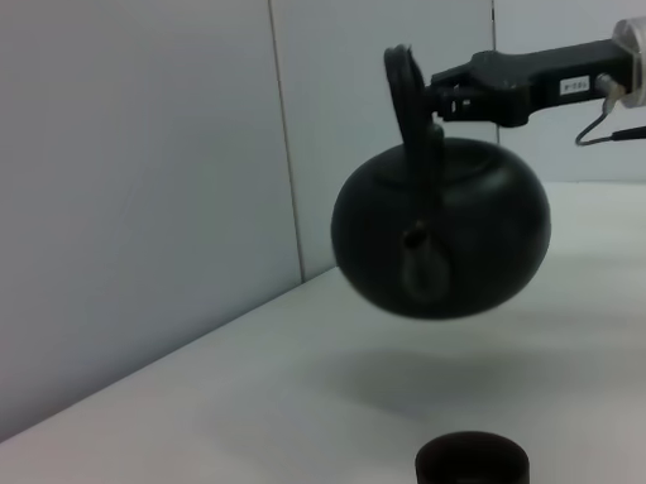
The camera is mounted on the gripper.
the teapot at (445, 242) camera depth:
39.4 cm
the small dark teacup at (472, 478) camera depth:
38.1 cm
the point at (221, 320) camera depth:
63.8 cm
